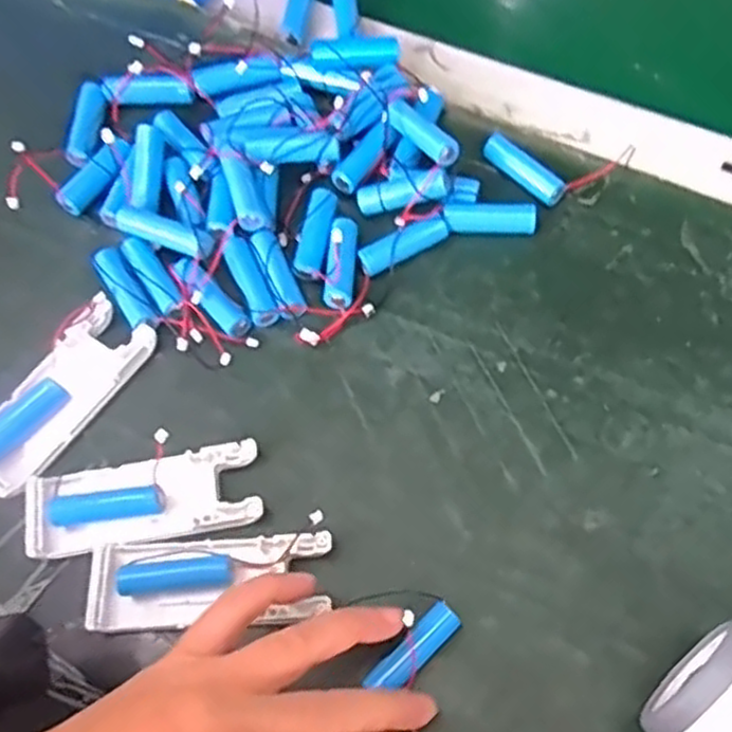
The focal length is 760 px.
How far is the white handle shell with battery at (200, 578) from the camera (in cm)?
34.1
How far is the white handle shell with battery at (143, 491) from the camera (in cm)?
35.3
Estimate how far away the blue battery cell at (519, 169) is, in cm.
41.7
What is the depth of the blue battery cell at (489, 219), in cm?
40.8
